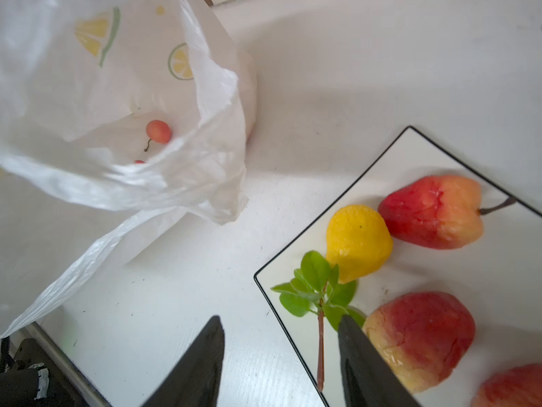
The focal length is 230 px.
As pictured, are the gripper fingers to the right or the left of the red fruit at (421, 330)? Answer: Left.
With fingertips that can travel 6 cm in a straight line, would the gripper manage to reach the lemon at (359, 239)? Answer: Nope.
Which vertical direction in the frame gets the red fruit at (421, 330) over to the lemon? Answer: Up.
